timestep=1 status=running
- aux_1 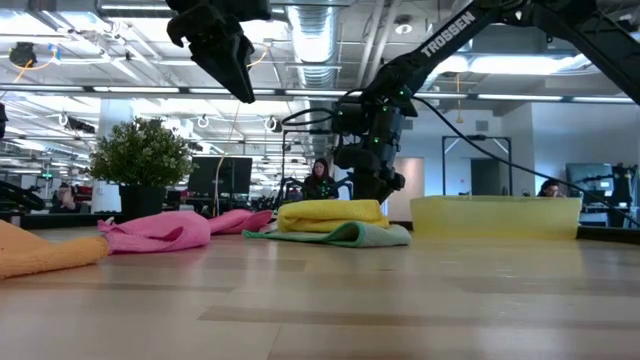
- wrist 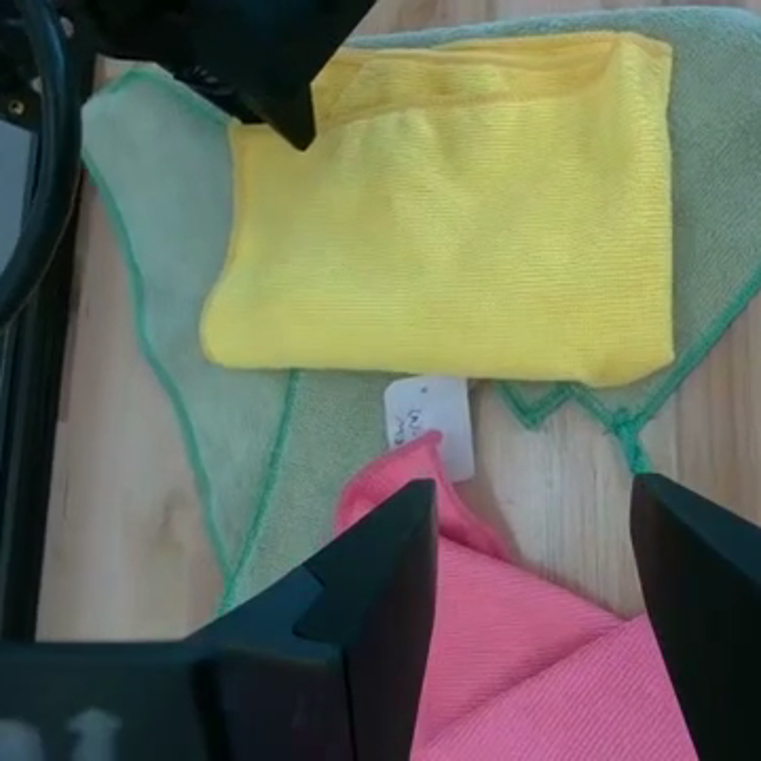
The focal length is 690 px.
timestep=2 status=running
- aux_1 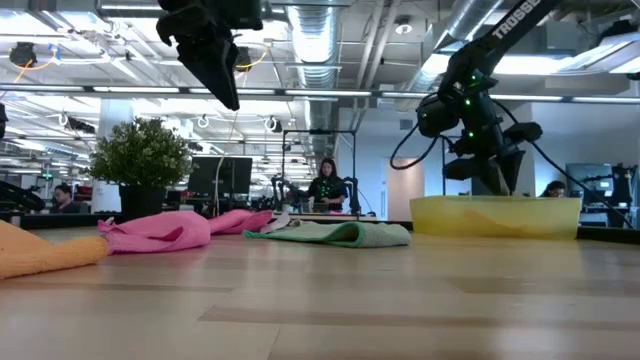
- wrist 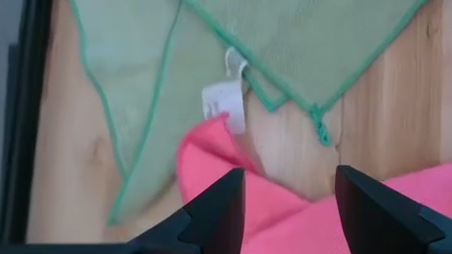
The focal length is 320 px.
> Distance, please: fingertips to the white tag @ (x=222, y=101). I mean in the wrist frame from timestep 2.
Measured from the fingertips, the white tag @ (x=222, y=101) is 18.4 centimetres away.
